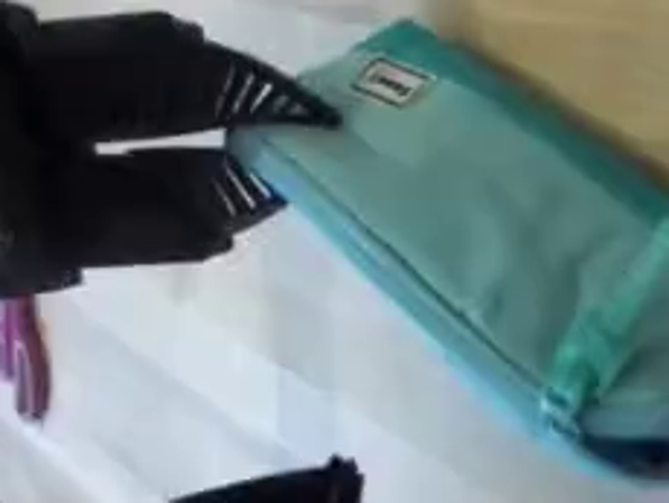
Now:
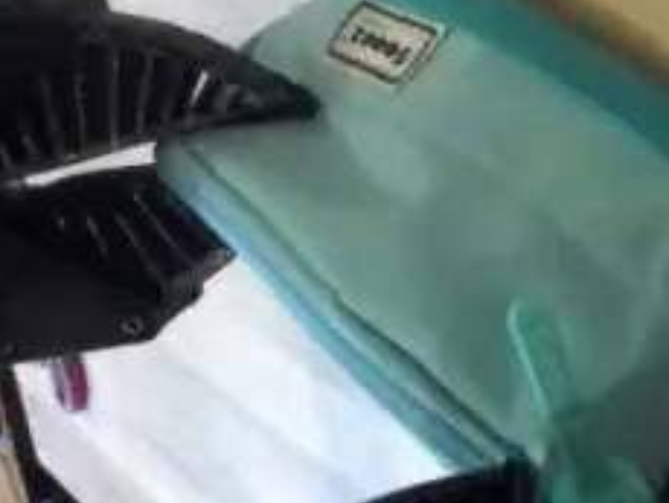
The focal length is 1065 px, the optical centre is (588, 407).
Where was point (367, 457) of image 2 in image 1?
[315, 429]
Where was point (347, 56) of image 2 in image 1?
[366, 89]
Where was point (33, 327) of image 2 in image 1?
[124, 243]
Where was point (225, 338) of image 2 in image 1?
[198, 339]
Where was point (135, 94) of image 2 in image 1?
[213, 92]
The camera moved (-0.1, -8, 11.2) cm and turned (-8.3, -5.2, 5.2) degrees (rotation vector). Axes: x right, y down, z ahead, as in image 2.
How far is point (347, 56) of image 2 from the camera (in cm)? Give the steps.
In image 1: (366, 89)
Lens distortion: small
Without the rotation = (366, 89) rotated by (8.3, 5.2, -5.2) degrees = (420, -62)
Disparity in y = -62 - 56 = -118 px
Pixels from centre = -62 - 407 = -469 px
Depth = (focal length * move down - pixels from centre * move ahead) / disparity = (1065 * (-8) - (-469) * 11.2) / (-118) = (-8520 - (-5252.8)) / (-118) = -3267.2 / (-118) = 27.7 cm
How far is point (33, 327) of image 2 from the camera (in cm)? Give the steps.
In image 1: (124, 243)
Lens distortion: small
Without the rotation = (124, 243) rotated by (8.3, 5.2, -5.2) degrees = (203, 128)
Disparity in y = 128 - 327 = -199 px
Pixels from centre = 128 - 407 = -279 px
Depth = (focal length * move down - pixels from centre * move ahead) / disparity = (1065 * (-8) - (-279) * 11.2) / (-199) = (-8520 - (-3124.8)) / (-199) = -5395.2 / (-199) = 27.1 cm
